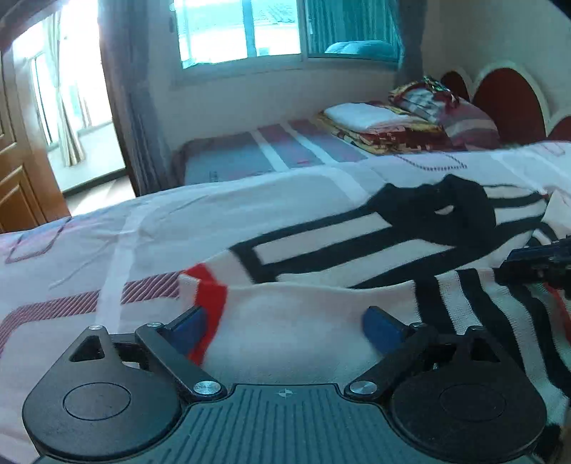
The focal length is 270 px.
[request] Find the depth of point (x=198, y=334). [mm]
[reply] 121
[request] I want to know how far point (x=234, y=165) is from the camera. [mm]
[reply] 1126
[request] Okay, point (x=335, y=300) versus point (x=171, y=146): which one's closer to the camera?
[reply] point (x=335, y=300)
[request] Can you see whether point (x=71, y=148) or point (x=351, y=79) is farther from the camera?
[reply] point (x=71, y=148)
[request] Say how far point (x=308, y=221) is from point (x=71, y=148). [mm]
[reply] 3249
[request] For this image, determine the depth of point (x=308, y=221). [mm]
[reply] 217
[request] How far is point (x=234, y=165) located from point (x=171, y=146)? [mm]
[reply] 632
